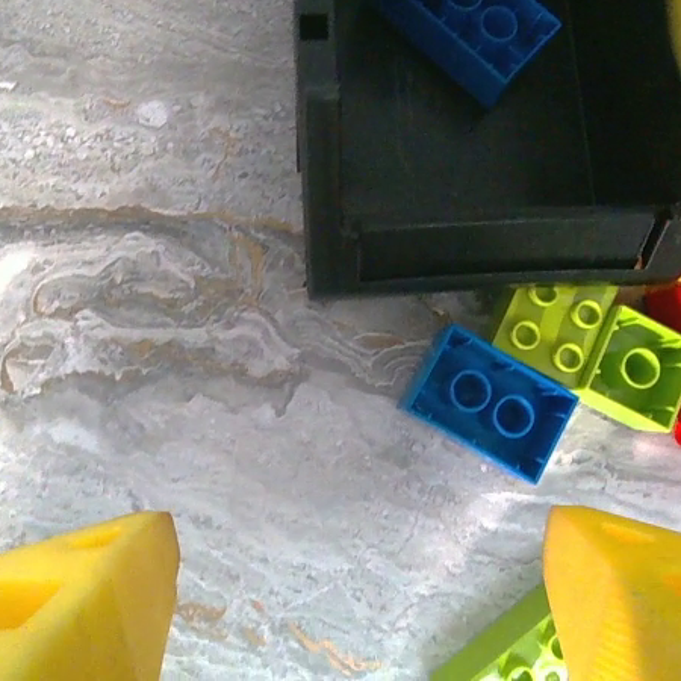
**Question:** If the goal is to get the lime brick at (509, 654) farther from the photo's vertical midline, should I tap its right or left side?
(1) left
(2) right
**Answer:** 1

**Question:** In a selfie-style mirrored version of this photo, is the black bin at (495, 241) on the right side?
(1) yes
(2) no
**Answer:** 2

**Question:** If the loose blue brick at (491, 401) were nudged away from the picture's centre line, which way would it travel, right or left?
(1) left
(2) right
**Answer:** 2

